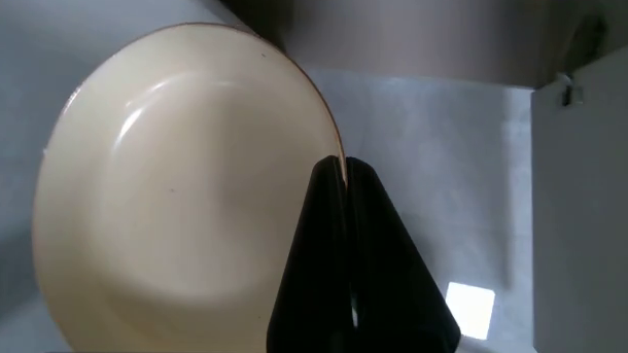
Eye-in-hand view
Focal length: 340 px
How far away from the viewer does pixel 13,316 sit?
61.5 centimetres.

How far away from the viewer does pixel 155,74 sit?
17.6 centimetres.

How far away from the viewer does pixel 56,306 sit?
15.4 centimetres.

